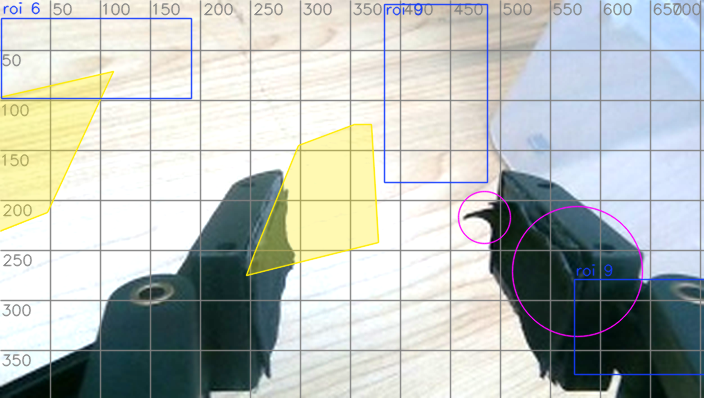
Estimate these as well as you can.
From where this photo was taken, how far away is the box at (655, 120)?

6.8 inches

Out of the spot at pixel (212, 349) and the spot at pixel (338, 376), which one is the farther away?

the spot at pixel (338, 376)

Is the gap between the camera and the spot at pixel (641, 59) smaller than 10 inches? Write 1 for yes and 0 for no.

1

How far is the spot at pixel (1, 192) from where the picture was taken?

7.1 inches

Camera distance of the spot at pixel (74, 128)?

8.0 inches

